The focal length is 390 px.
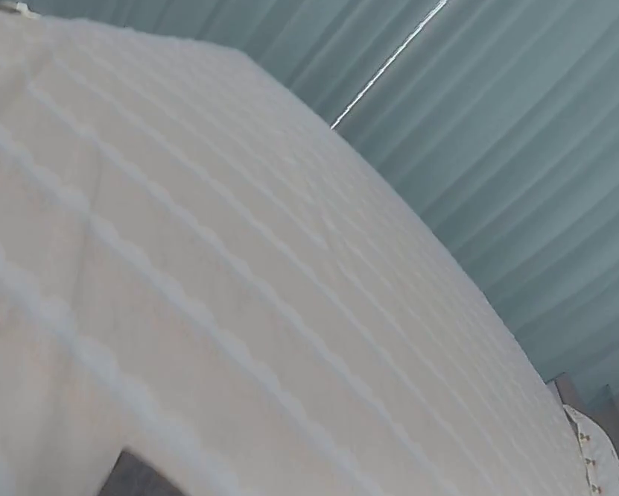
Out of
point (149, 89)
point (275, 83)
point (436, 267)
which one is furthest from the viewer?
point (275, 83)

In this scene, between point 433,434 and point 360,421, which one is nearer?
point 360,421

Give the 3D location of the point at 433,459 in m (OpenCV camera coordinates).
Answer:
(0.129, 0.188, 0.340)

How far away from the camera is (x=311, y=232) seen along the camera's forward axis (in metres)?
0.46

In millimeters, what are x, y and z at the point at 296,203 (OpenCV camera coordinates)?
(-14, -53, 483)

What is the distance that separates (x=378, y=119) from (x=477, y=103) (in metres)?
0.32

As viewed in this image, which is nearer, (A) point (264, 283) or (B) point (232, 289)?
(B) point (232, 289)

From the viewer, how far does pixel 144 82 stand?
443mm

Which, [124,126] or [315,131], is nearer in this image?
[124,126]

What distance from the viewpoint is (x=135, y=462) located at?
5.45 inches

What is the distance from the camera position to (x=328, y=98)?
1335mm

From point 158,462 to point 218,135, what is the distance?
0.40m

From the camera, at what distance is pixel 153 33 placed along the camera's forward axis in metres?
1.34

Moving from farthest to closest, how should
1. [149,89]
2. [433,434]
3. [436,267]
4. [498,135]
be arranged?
[498,135]
[436,267]
[149,89]
[433,434]

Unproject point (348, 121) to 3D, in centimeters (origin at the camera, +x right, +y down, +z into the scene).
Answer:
(14.4, -42.1, 135.2)

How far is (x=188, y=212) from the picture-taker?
30.2 cm

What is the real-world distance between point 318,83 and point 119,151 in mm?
1145

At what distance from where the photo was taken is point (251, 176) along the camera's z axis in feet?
1.46

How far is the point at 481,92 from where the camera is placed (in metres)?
1.24

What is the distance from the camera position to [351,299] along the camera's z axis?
1.354 feet

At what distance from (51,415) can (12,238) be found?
10.3 cm

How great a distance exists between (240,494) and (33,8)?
2.09 meters

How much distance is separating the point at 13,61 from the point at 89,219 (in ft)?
0.73
